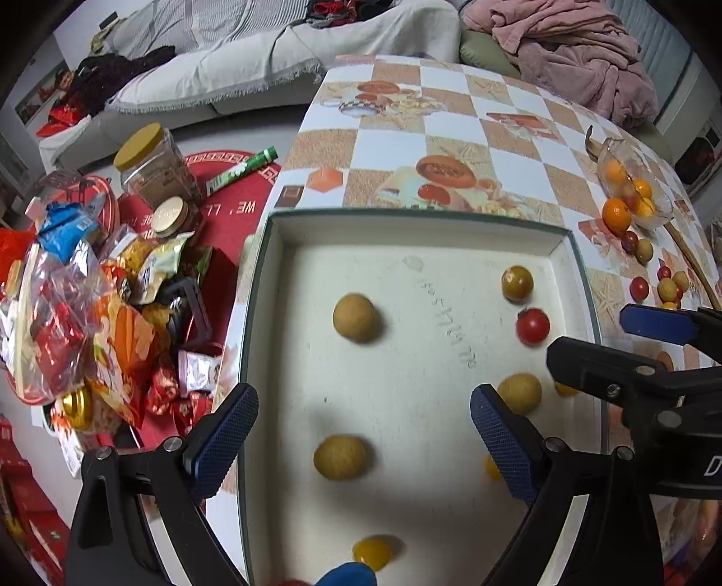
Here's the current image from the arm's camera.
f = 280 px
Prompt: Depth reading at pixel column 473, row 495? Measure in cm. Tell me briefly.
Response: About 12.8 cm from the camera.

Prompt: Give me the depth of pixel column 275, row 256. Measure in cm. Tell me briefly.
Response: 16.9 cm or so.

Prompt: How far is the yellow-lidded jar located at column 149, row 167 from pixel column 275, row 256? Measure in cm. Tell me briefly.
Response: About 38.3 cm.

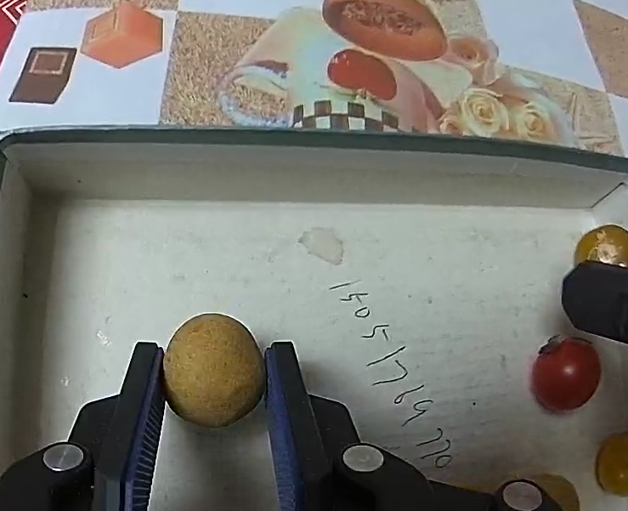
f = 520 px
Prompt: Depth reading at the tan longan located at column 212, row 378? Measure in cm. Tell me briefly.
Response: About 10.6 cm from the camera.

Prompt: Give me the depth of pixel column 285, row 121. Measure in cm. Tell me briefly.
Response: 17.1 cm or so.

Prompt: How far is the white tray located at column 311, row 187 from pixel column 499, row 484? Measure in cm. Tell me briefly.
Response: About 10.9 cm.

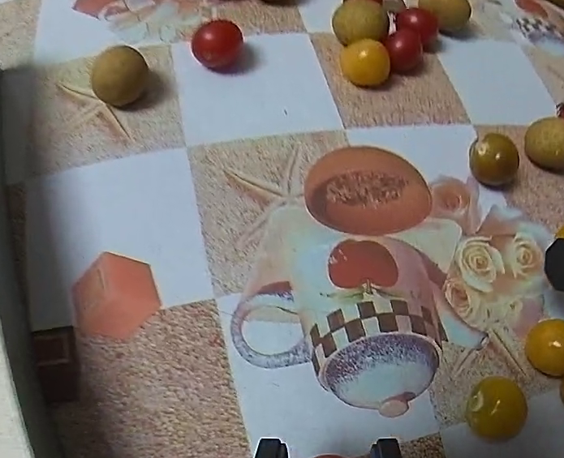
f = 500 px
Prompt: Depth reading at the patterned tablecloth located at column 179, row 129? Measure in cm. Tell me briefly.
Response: About 19.8 cm from the camera.

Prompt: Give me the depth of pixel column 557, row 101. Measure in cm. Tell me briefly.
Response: 24.8 cm or so.

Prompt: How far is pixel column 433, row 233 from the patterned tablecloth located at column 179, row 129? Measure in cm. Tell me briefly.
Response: About 11.0 cm.

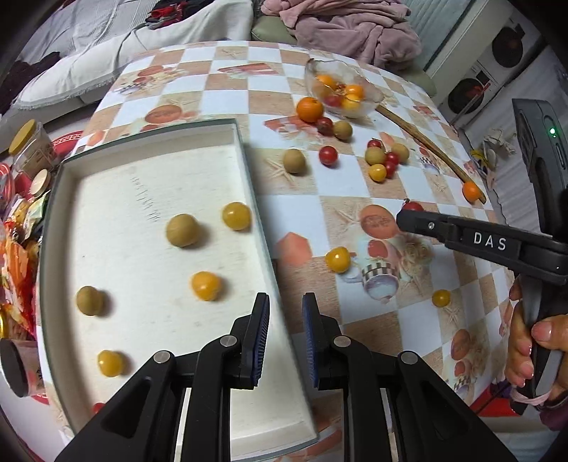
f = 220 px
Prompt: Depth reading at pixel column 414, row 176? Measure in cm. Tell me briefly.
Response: About 27.4 cm from the camera.

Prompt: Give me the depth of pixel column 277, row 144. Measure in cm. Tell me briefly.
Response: 23.2 cm or so.

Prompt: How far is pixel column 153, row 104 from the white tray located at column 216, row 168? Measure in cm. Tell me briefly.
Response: About 16.8 cm.

